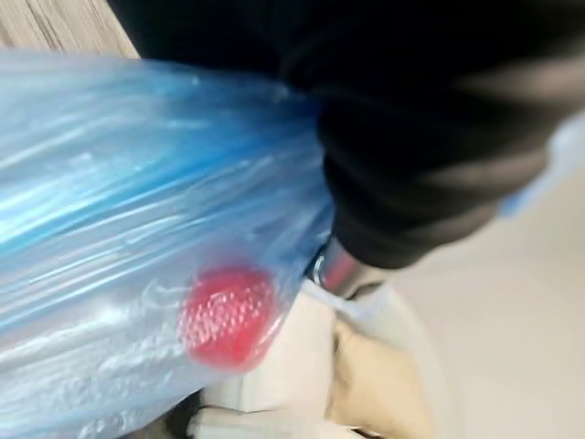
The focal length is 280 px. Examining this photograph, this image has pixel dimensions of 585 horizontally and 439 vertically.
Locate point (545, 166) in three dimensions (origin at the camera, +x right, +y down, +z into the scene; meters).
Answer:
(0.061, -0.017, 0.071)

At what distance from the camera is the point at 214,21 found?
96mm

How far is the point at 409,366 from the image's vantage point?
0.878 meters

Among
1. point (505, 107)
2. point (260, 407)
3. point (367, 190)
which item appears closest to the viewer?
point (505, 107)

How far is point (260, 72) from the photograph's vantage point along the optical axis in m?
0.107

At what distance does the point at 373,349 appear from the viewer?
0.881 metres

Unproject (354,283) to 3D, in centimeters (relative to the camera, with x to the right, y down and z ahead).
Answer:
(2.8, 2.4, 14.3)

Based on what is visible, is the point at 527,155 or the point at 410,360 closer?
the point at 527,155

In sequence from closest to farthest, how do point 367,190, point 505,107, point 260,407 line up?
1. point 505,107
2. point 367,190
3. point 260,407

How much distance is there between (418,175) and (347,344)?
0.888m

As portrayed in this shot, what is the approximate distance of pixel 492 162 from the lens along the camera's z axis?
66 millimetres

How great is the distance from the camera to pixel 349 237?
10.6 cm

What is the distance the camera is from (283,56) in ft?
0.230

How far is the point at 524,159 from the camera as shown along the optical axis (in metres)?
0.066

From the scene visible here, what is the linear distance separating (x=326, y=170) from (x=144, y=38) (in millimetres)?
90

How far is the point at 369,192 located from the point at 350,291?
0.245 ft

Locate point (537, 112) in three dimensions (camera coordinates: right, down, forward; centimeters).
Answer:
(4.6, -2.4, 5.5)

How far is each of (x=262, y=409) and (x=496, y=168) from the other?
843mm

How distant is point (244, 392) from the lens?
76.1 centimetres

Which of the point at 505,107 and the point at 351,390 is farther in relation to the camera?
the point at 351,390

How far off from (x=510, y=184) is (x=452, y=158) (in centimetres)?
1.9

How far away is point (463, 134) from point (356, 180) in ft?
0.097

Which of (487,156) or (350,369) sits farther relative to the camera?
(350,369)
